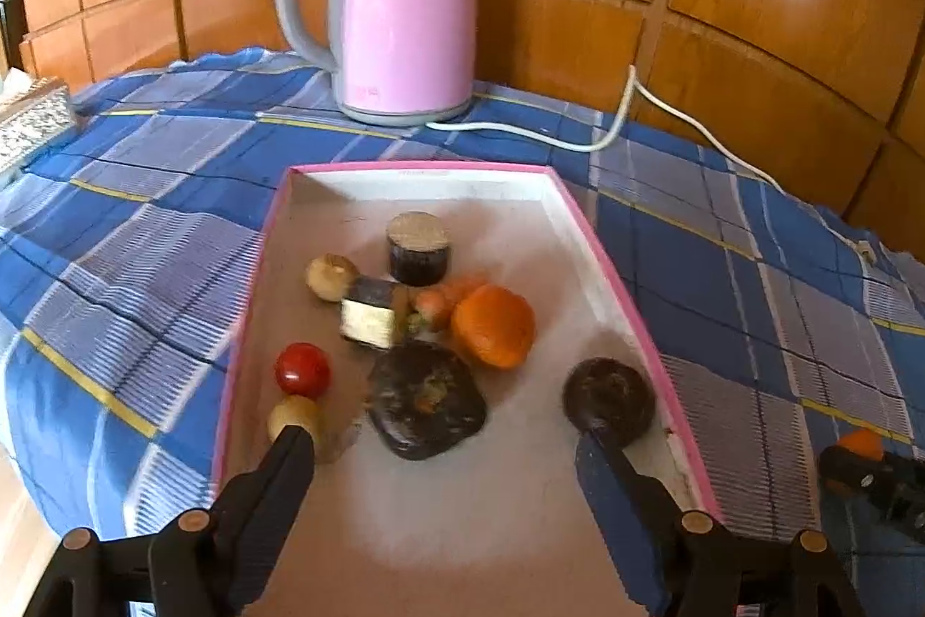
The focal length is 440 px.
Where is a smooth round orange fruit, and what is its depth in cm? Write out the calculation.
Location: (492, 322)
Endpoints: (467, 296), (527, 355)
Apparent span = √((527 - 467)² + (355 - 296)²) = 84 px
Actual span ≈ 3.7 cm
Depth = focal length × actual span / apparent span = 440 × 3.7 / 84 = 19.4 cm
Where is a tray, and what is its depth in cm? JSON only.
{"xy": [456, 581], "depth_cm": 14.4}
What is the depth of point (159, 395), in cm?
18.4
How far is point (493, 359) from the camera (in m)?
0.190
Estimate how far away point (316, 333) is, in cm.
21.7
